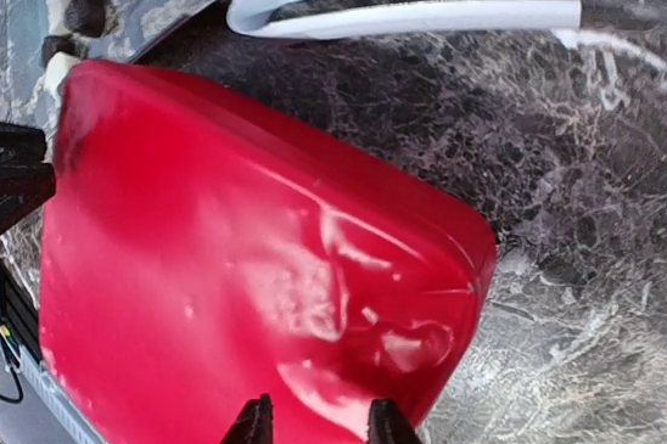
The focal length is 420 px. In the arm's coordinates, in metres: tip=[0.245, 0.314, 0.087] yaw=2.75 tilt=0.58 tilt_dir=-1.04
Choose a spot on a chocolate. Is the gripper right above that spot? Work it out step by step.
Chocolate: pixel (84, 16)
Going straight down, the gripper lands at: (340, 393)
Gap right in the picture ≈ -0.195 m
Gap up in the picture ≈ 0.157 m
Picture right, in the arm's axes = (cos(yaw), sin(yaw)) = (cos(2.75), sin(2.75)) = (-0.924, 0.382)
Picture up, in the arm's axes = (-sin(yaw), cos(yaw)) = (-0.382, -0.924)
Move = gap right · picture right + gap up · picture up = -0.195 · (-0.924, 0.382) + 0.157 · (-0.382, -0.924) = (0.120, -0.220) m
New position = tip + move = (0.245, 0.314) + (0.120, -0.220) = (0.365, 0.094) m
Length of the move = √(0.120² + (-0.220)²) = 0.251 m
Lined up (within 0.02 m)? 0.251 ≥ 0.02, so no
